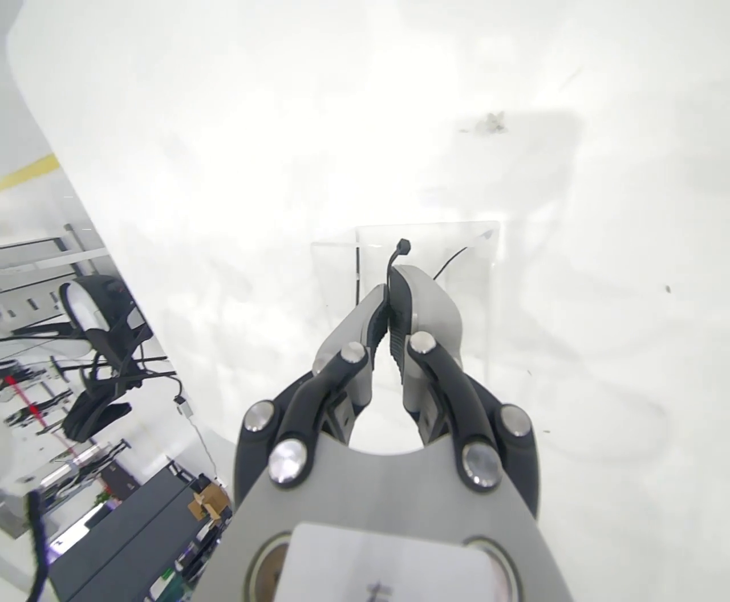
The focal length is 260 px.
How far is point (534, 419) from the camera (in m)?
0.166
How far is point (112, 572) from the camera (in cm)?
294.0
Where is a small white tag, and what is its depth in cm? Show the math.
Position in the image: (331, 563)
Edge pixels: (284, 562), (489, 562)
Size in the image = 489 - 284 = 205 px
Actual size ≈ 3.6 cm
Depth = focal length × actual size / size in the image = 260 × 3.6 / 205 = 4.6 cm
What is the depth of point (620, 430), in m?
0.145
